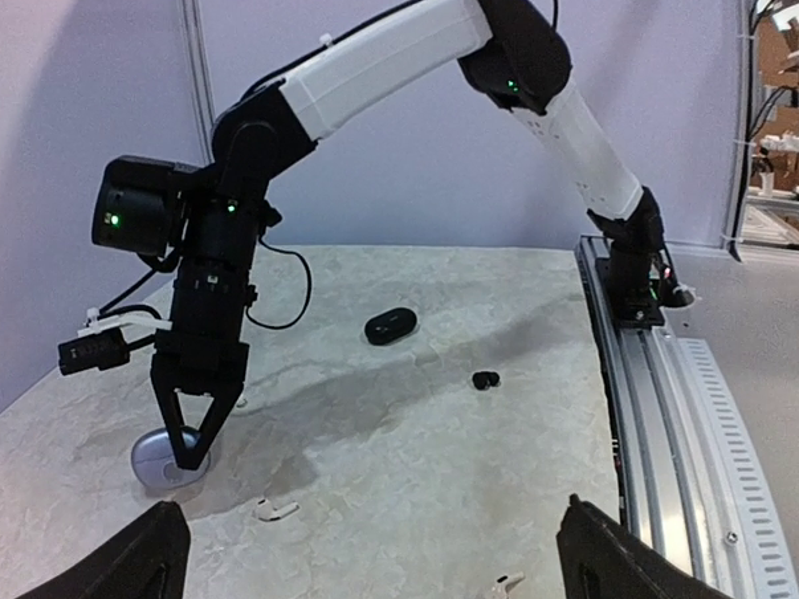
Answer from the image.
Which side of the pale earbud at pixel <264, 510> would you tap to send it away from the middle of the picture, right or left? right
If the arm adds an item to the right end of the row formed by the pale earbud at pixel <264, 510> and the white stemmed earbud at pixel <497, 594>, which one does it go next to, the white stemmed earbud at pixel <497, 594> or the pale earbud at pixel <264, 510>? the white stemmed earbud
